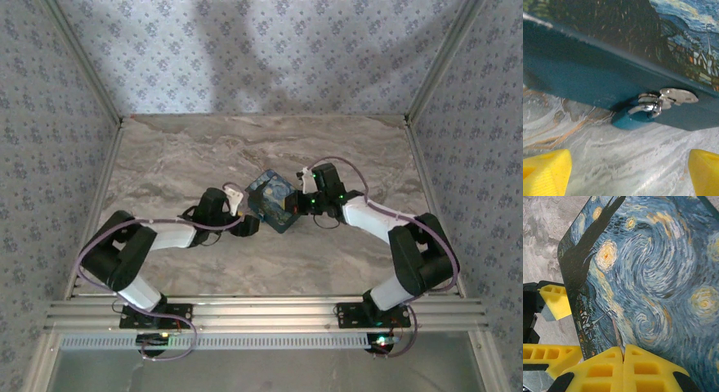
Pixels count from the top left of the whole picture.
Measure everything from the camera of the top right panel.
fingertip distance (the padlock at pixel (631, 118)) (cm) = 2.5
